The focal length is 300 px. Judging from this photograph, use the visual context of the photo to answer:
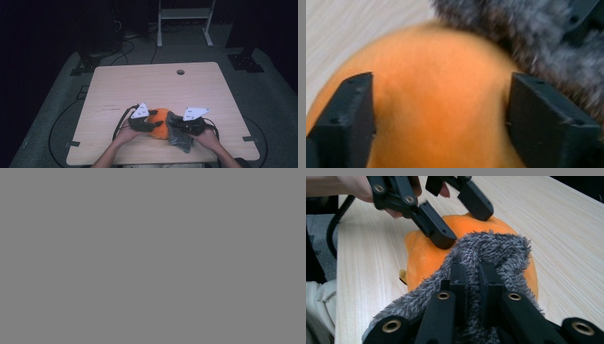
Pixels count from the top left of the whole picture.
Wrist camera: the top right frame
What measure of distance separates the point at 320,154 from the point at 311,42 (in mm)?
228

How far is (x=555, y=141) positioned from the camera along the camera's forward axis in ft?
0.246

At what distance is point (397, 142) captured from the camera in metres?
0.093

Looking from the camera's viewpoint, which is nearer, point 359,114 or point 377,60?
point 359,114

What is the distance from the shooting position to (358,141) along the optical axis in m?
0.075

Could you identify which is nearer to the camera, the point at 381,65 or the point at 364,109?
the point at 364,109

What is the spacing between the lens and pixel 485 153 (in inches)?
3.57

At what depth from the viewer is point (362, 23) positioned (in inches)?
11.23

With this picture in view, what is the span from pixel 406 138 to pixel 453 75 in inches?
1.00

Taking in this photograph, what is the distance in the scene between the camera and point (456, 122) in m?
0.092

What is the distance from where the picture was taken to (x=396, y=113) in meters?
0.096

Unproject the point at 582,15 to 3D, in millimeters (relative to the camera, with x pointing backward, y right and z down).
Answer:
(-115, 47, -25)

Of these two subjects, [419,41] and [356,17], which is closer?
[419,41]

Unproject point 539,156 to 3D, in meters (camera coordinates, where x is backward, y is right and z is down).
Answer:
(-0.082, 0.022, 0.019)

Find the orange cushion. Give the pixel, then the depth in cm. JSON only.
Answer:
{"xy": [433, 117], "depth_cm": 9.3}

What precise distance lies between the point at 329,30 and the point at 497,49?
21.0 centimetres

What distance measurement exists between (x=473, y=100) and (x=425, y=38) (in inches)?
1.19

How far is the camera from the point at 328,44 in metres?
0.262
